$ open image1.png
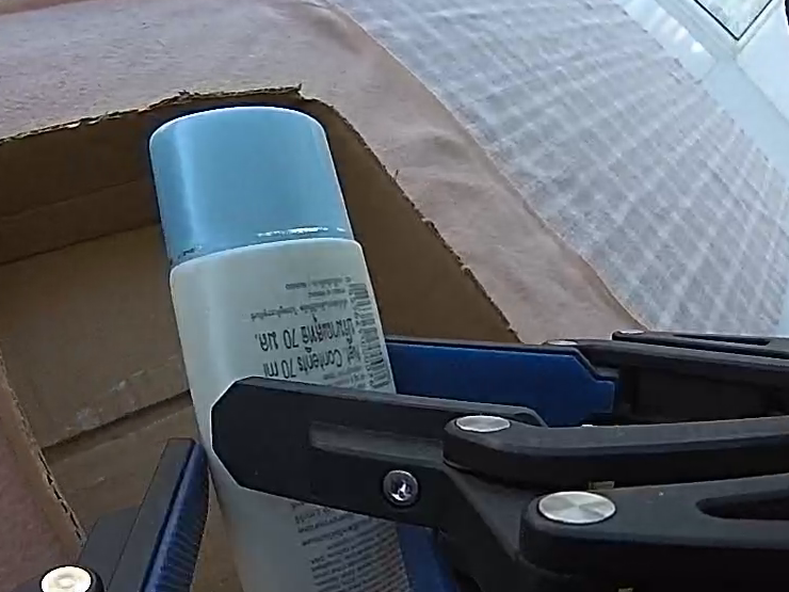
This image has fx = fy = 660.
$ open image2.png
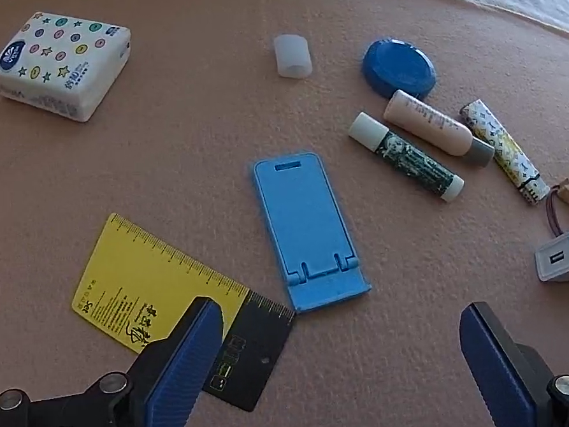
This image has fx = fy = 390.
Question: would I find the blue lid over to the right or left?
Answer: Right.

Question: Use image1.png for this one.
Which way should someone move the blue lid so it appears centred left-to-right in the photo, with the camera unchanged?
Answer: Right.

